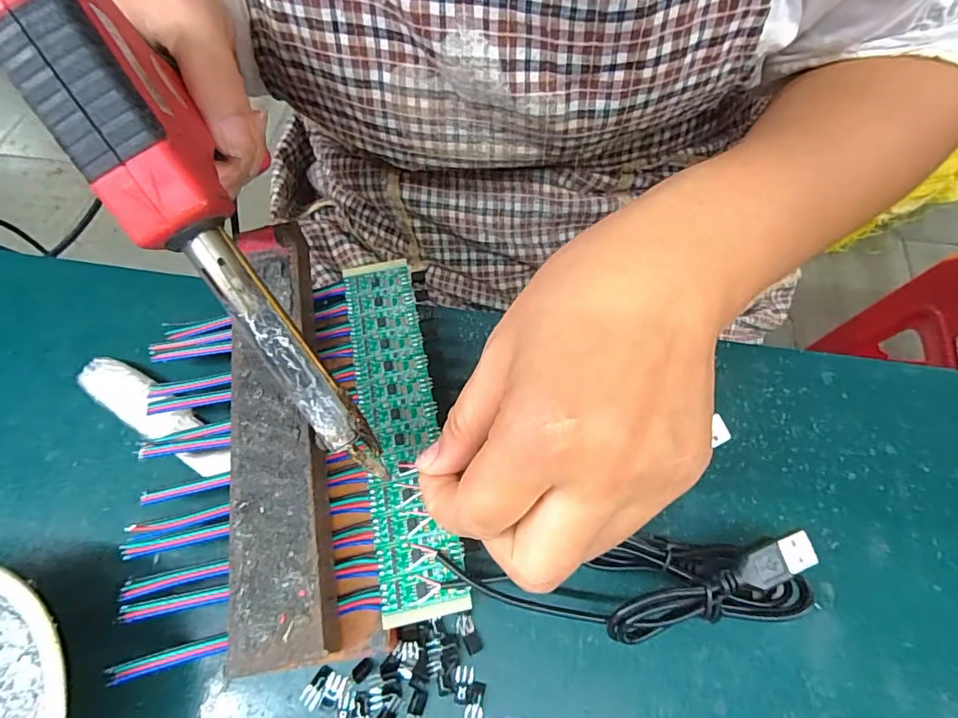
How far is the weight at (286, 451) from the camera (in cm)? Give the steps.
Edges: (289, 224), (280, 669)
Actual span ≈ 18.9 cm
Apparent span = √((289 − 280)² + (669 − 224)²) = 445 px
Focal length ≈ 500 px
Distance = focal length × actual span / apparent span = 500 × 18.9 / 445 = 21.2 cm
